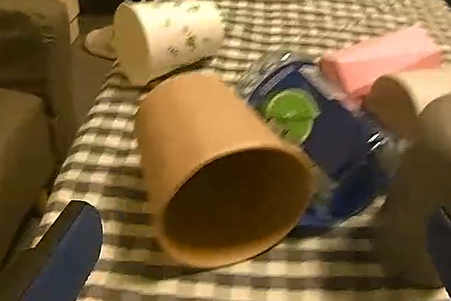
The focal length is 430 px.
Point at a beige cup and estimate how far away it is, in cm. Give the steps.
Position in the image: (227, 188)
Opposite edges: (202, 72), (247, 258)
Apparent size = sqrt((247 - 202)^2 + (258 - 72)^2) = 191 px
Real size ≈ 11.4 cm
Distance from the camera = focal length * real size / apparent size = 430 * 11.4 / 191 = 25.7 cm
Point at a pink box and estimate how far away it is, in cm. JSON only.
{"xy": [354, 69], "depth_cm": 31.8}
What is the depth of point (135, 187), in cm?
27.1
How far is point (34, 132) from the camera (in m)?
0.649
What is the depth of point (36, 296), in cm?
7.2
